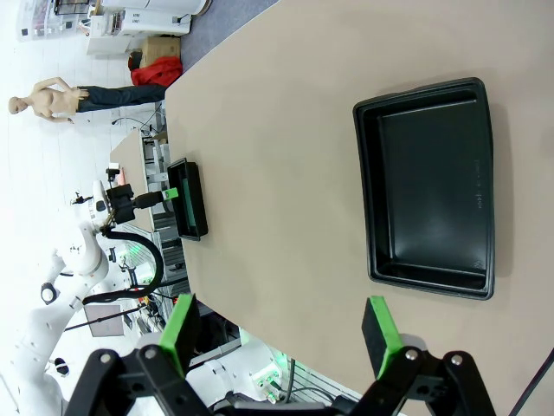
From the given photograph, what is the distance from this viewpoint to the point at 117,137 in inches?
113.49

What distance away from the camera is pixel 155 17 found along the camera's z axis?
82.38 inches

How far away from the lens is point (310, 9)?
34.7cm

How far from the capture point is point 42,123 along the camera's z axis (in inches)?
91.67

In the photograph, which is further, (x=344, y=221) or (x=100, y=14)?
(x=100, y=14)

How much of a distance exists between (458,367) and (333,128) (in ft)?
1.070

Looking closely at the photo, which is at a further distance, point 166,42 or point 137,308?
point 166,42

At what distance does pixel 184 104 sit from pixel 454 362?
734 mm

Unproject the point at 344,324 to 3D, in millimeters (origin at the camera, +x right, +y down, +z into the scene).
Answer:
(95, 151, 410)

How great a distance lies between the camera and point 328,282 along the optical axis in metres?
0.423

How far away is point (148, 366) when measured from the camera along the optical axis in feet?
0.270

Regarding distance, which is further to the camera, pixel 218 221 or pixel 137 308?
pixel 137 308

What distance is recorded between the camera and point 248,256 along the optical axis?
0.574 metres

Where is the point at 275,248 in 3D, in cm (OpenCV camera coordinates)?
(-0.2, 5.2, 50.5)

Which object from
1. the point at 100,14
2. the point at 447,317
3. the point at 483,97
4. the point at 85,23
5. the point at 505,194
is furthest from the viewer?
the point at 85,23

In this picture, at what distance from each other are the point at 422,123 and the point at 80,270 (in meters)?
0.717

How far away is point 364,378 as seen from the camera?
394 millimetres

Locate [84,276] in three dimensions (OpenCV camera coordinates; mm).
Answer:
(-457, 140, 624)

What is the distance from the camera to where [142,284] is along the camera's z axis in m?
1.698

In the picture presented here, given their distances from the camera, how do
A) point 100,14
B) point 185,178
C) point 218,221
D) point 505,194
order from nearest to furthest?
point 505,194
point 218,221
point 185,178
point 100,14

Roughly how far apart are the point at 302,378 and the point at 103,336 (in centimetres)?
257.0

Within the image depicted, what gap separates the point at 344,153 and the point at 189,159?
1.505 ft

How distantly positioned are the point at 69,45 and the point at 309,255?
3.527 meters
